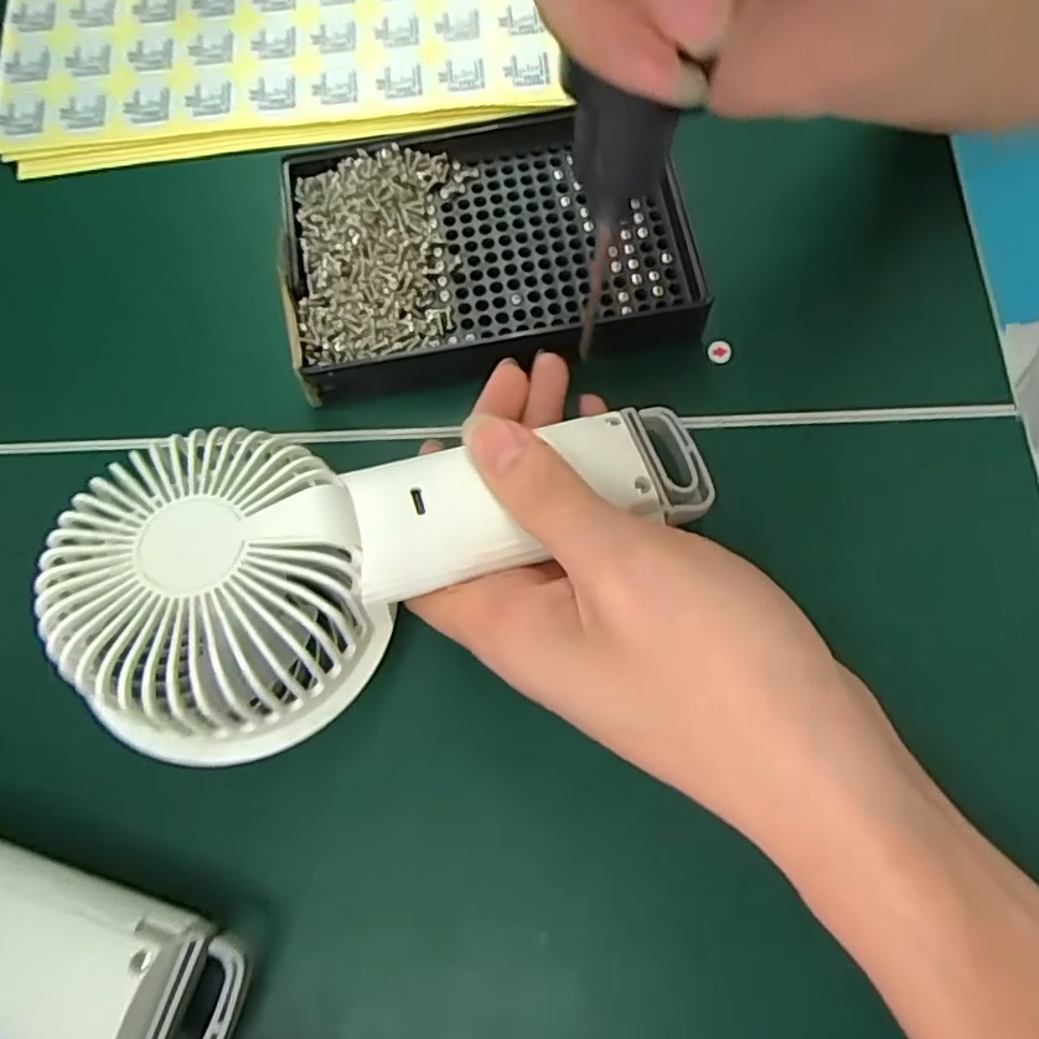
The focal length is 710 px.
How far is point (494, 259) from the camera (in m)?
0.244
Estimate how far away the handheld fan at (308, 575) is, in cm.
20.2
